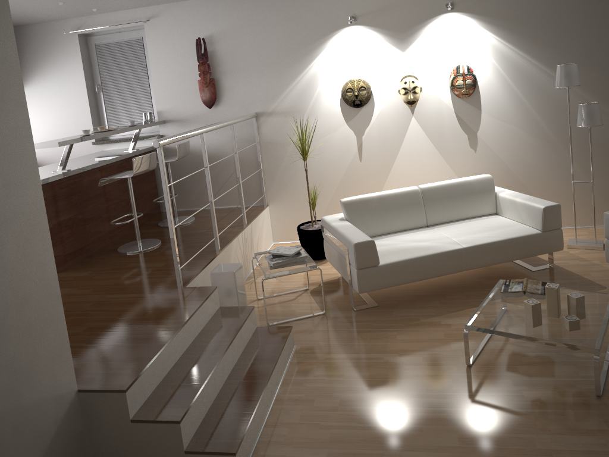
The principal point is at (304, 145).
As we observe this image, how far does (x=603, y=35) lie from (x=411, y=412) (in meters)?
4.05

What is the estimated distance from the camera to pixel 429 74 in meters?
5.34

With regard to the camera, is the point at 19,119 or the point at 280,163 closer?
the point at 19,119

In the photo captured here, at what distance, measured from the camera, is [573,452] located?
233cm

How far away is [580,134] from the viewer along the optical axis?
5144 mm

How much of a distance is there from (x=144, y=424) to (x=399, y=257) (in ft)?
7.03

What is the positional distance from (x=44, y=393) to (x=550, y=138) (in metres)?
4.78

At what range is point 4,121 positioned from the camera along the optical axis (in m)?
2.18

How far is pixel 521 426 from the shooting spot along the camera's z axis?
2527mm

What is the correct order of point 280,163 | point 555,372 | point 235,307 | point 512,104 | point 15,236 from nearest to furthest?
1. point 15,236
2. point 555,372
3. point 235,307
4. point 512,104
5. point 280,163

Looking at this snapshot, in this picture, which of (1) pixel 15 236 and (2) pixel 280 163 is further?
(2) pixel 280 163

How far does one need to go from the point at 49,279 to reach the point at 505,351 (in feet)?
8.57

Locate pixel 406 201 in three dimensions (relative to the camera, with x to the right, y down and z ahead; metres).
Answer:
(0.89, 0.49, 4.55)

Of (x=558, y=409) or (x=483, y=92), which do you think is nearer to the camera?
(x=558, y=409)

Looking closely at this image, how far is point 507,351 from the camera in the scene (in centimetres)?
320

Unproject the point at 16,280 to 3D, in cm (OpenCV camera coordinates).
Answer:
(-120, 56, 216)

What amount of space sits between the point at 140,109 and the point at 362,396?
436cm

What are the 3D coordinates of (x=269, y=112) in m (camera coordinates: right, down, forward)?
(-0.39, -0.36, 5.73)

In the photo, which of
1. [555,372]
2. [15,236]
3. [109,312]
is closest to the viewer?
[15,236]

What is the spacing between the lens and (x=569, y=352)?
3105mm

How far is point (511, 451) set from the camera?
2.38 metres

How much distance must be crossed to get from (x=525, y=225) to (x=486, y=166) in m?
1.14

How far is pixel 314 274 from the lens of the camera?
484 cm
